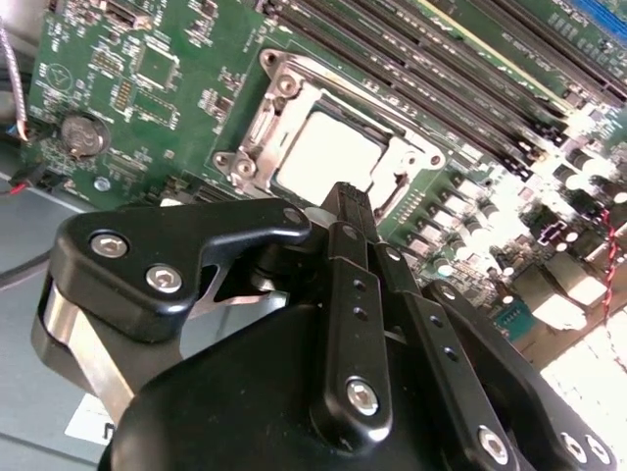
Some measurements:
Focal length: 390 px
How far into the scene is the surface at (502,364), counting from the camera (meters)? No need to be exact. 0.10 m
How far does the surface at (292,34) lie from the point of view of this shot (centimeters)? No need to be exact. 17 cm
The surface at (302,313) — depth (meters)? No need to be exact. 0.09 m
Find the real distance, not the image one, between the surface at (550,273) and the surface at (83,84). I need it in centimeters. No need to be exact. 27 cm
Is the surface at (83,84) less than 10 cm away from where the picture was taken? No
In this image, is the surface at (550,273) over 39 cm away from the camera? No
